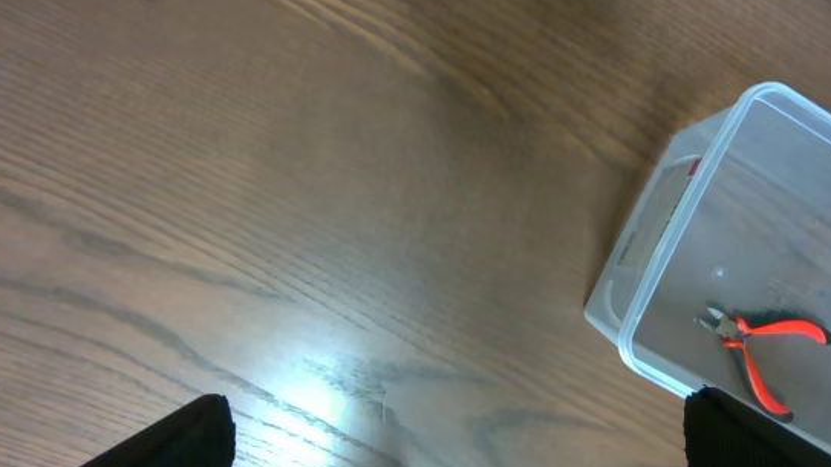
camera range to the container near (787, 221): 0.39m
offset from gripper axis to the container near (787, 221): right: 0.25m; down: 0.09m
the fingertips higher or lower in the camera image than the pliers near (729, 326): lower
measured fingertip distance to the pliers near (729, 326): 0.35m
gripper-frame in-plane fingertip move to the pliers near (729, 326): right: 0.20m; down: 0.16m
